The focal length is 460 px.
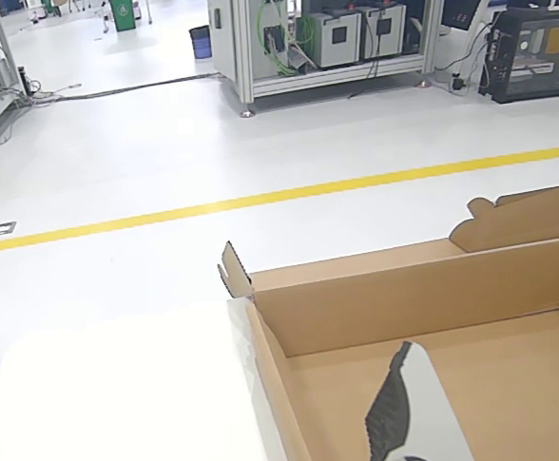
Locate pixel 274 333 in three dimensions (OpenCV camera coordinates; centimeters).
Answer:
(-0.3, 8.8, 40.1)

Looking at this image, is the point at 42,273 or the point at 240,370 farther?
the point at 42,273

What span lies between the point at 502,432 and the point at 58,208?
2.330m

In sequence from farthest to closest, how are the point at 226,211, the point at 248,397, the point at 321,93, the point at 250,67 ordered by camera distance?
the point at 321,93
the point at 250,67
the point at 226,211
the point at 248,397

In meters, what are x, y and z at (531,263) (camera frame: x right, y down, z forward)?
(0.213, 0.031, 0.444)

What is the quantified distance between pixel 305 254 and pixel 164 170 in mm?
1101

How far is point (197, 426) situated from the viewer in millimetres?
343

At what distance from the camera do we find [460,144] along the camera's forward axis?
2585mm

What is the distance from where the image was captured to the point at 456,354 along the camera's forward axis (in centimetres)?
41.3

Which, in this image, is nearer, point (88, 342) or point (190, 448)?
point (190, 448)

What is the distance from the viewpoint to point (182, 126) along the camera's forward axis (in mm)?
3081

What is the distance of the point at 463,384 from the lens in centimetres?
38.2

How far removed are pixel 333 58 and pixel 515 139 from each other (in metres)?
1.196

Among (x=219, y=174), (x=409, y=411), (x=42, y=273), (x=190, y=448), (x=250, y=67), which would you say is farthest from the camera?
(x=250, y=67)

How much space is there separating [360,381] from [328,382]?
0.084 feet

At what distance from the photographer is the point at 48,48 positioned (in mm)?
5386

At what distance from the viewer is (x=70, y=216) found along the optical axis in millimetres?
2178

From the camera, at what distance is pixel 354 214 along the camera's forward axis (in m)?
2.051

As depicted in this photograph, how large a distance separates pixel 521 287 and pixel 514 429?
5.59 inches

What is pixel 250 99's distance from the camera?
317.0cm

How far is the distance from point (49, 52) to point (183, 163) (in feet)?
12.601

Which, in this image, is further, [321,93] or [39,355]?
[321,93]

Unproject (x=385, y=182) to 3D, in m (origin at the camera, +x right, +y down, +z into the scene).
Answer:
(0.458, -0.200, 2.270)
